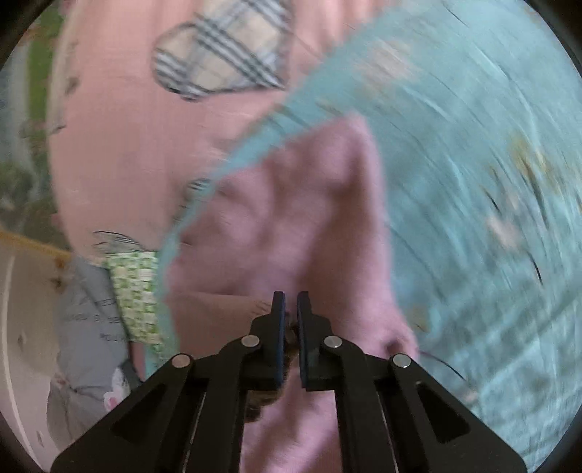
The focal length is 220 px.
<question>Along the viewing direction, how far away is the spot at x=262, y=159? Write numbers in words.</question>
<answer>Ten inches</answer>
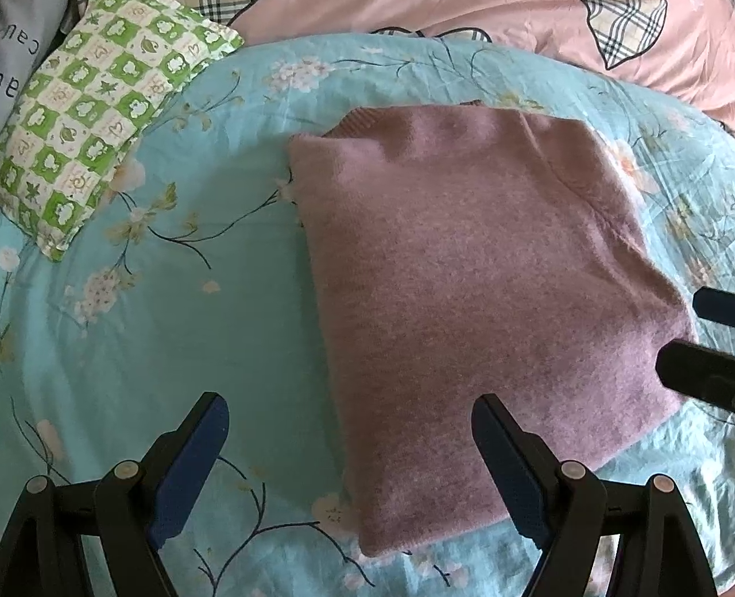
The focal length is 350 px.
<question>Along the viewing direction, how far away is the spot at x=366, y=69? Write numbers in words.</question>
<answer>Thirteen inches</answer>
